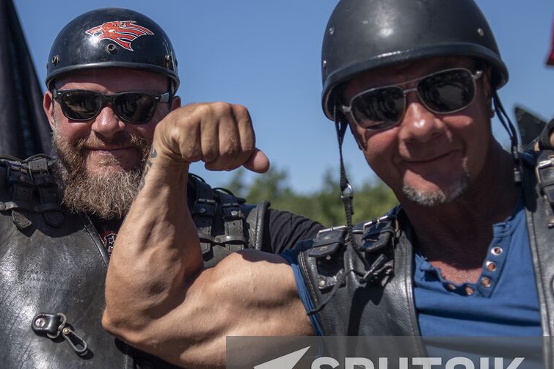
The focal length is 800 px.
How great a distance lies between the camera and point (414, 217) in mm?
2363

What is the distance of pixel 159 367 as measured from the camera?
2.44 meters

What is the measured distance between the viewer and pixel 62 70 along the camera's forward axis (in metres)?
2.80

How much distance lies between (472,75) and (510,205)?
0.38 m

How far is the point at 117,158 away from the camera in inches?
107

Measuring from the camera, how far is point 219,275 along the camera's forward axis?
2.44 metres

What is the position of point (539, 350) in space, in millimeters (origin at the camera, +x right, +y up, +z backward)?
(635, -402, -2059)

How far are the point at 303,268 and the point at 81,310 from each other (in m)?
0.69

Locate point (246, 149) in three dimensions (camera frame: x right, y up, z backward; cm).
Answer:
(-8, 9, -211)

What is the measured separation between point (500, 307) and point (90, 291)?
1200 mm

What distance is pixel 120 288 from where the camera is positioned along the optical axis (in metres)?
2.28

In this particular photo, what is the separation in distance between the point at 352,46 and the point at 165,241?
0.78m

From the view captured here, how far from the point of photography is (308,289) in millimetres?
2354

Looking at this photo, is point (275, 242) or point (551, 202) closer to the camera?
point (551, 202)

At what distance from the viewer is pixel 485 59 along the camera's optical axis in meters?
2.34

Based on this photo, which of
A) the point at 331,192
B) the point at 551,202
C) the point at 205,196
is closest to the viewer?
the point at 551,202

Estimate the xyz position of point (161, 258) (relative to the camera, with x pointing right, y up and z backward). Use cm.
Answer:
(-33, -21, -229)

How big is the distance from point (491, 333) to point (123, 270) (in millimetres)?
999

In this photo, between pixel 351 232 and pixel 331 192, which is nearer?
pixel 351 232

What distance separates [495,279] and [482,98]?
0.52 metres

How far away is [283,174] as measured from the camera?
40802 millimetres

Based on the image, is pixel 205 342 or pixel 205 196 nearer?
pixel 205 342

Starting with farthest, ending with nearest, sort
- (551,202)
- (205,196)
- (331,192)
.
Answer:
(331,192) > (205,196) > (551,202)
